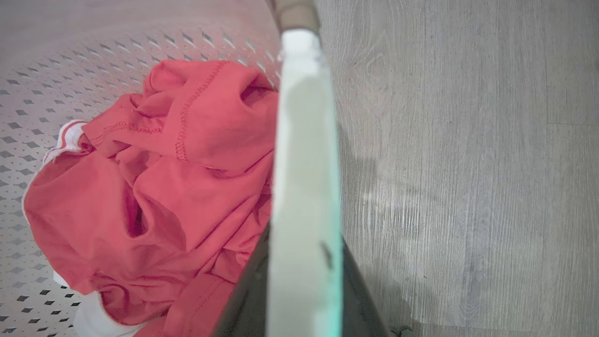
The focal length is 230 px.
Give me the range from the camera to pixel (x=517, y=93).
I'd estimate 0.330m.
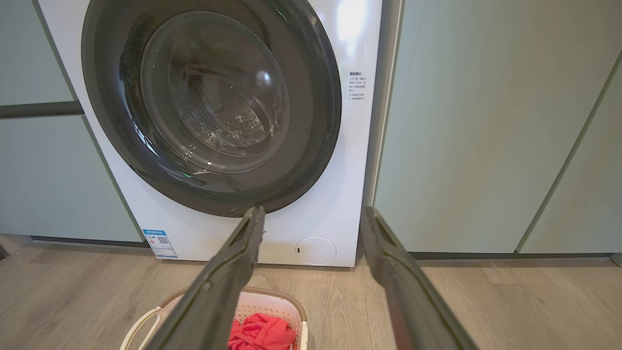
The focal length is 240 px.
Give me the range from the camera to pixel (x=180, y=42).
I'd estimate 0.428m.
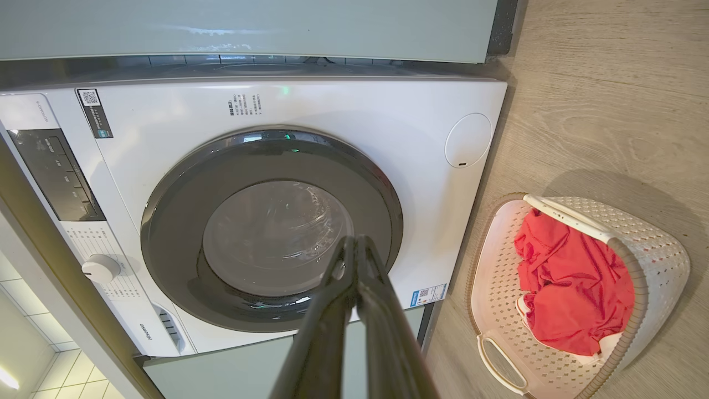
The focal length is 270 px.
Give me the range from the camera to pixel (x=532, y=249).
I'd estimate 0.435m.
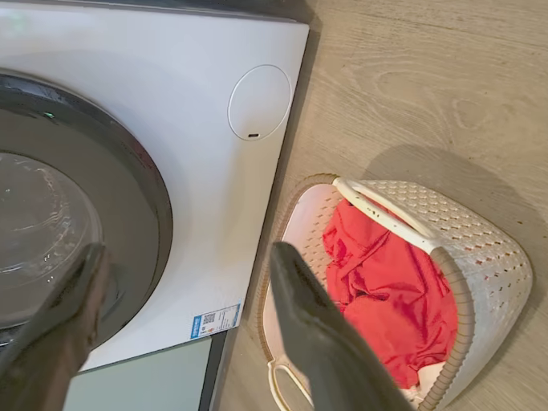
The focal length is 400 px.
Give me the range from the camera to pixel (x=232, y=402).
I'd estimate 0.995m.
